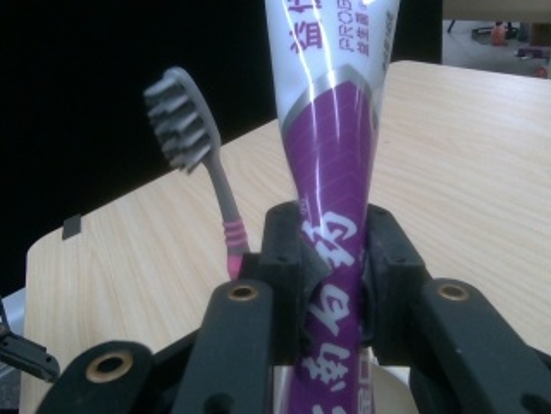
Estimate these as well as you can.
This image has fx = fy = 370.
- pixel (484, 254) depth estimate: 10 inches
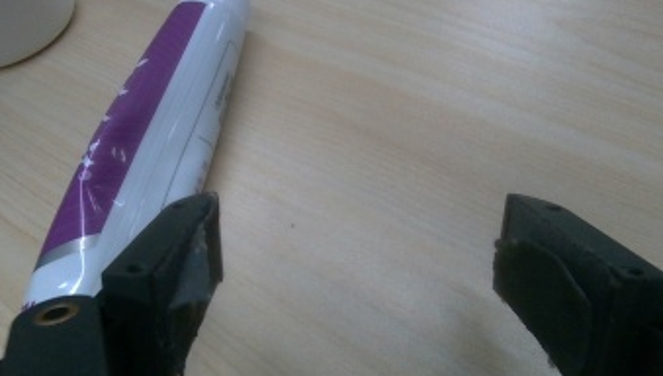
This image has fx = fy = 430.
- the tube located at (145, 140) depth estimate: 5 inches
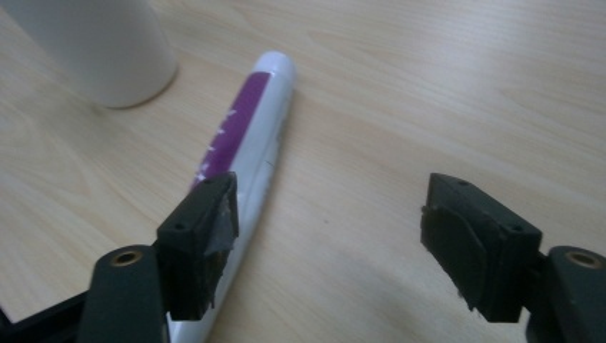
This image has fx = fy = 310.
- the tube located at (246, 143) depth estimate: 6 inches
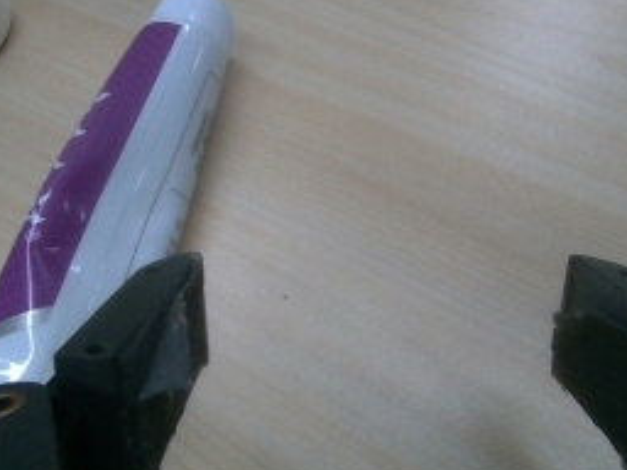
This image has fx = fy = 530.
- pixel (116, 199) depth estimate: 5 inches
